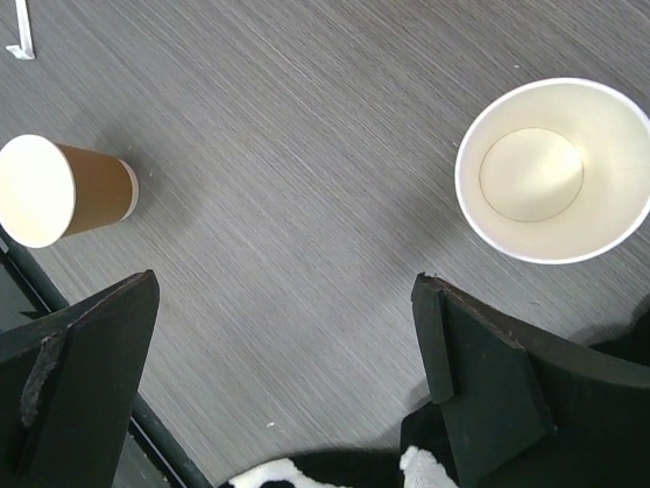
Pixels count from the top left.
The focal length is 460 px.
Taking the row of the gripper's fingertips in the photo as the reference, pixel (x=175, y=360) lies below it.
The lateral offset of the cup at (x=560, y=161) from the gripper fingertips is 0.17 meters to the right.
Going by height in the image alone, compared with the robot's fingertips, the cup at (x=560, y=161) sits higher.
